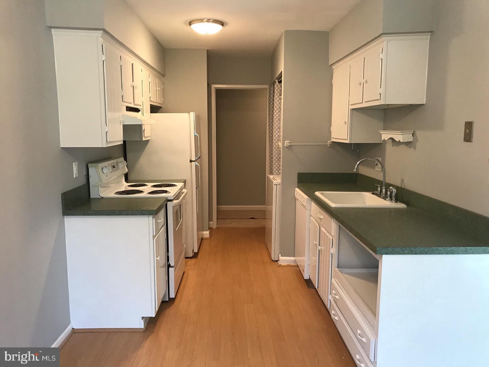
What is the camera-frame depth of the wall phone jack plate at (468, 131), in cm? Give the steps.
Edge pixels: (468, 121), (467, 142)
Real size parallel to the image plane ≈ 12.3 cm
Size in the image = sqrt((468 - 467)^2 + (142 - 121)^2) = 21 px
Focal length ≈ 400 px
Depth = focal length * real size / size in the image = 400 * 12.3 / 21 = 234.3 cm
